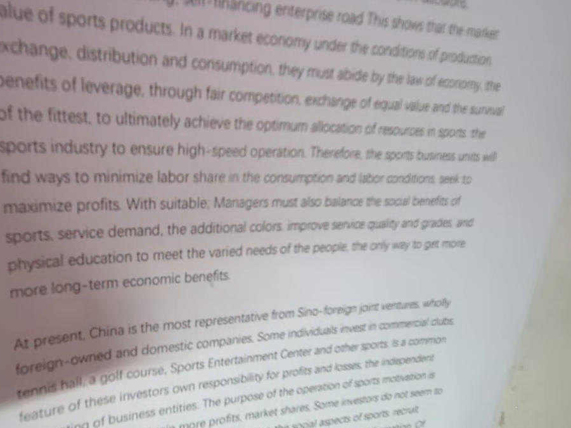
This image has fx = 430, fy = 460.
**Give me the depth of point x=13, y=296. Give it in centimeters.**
The depth is 8.8 centimeters.

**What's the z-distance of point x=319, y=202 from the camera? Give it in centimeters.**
It's roughly 13.1 centimeters from the lens.

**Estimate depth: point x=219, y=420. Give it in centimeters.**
Roughly 12.7 centimeters.

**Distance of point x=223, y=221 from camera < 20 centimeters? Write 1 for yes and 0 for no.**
1

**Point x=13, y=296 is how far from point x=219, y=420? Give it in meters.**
Just about 0.073 meters.

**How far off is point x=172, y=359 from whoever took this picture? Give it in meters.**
Depth: 0.115 meters.

